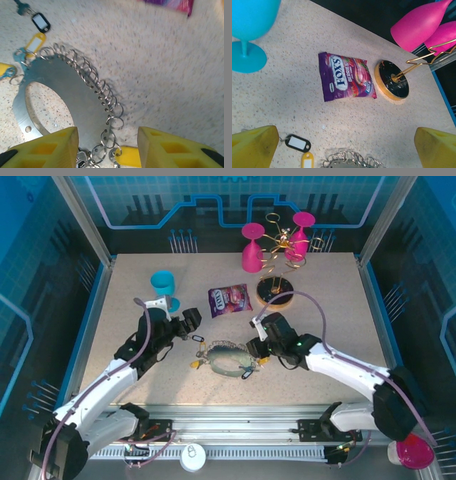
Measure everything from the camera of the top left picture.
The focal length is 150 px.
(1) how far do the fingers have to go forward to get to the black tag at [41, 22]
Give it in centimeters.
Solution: About 20.8 cm.
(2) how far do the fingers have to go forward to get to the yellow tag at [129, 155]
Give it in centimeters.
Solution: About 5.5 cm.
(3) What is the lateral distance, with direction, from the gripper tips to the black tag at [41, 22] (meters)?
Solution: It's 0.117 m to the left.
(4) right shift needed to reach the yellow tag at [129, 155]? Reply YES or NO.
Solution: YES
